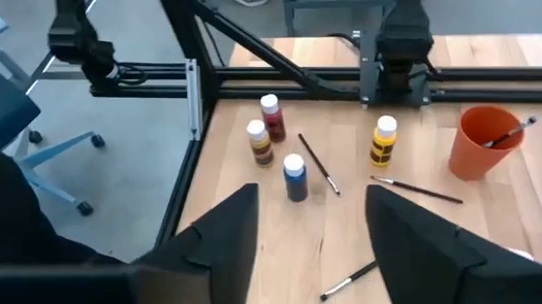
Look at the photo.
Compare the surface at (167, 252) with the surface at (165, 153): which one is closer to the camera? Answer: the surface at (167, 252)
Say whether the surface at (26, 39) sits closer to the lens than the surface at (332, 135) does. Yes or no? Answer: no
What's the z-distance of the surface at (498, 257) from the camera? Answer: 6 cm
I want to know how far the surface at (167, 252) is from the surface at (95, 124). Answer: 208 cm
